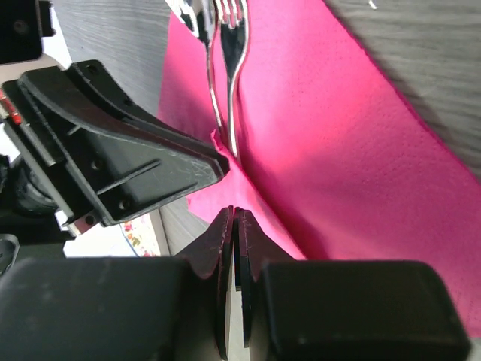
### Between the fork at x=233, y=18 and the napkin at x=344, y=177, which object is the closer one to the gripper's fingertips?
The napkin.

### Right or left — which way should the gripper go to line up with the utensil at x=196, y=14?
Left.

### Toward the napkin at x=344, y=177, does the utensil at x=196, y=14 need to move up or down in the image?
Down.

